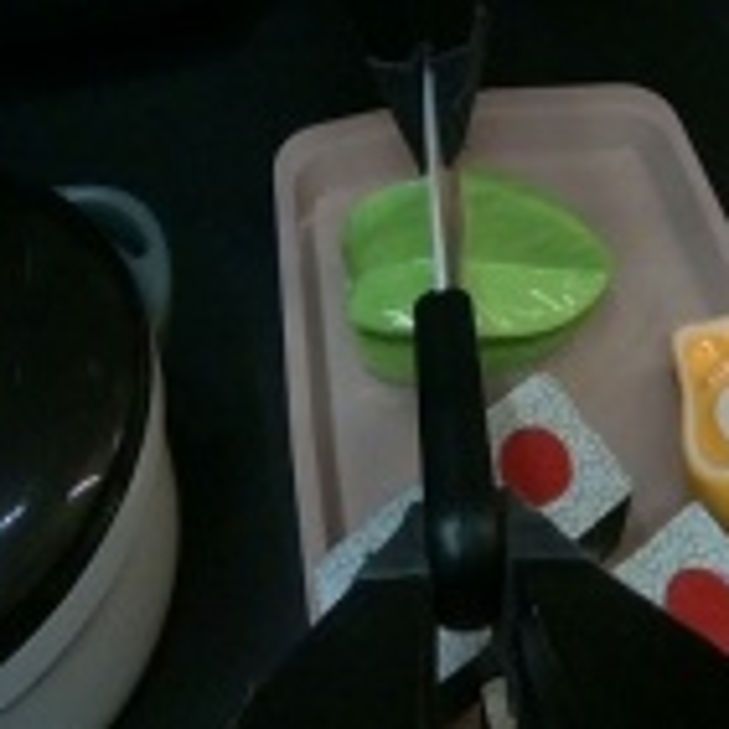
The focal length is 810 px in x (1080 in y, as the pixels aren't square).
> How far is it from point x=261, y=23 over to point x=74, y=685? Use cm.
23.6 cm
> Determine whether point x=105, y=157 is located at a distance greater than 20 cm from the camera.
yep
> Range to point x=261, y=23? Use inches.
13.9 in
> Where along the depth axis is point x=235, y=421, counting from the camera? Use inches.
10.1 in
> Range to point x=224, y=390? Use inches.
10.3 in
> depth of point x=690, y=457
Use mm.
220 mm
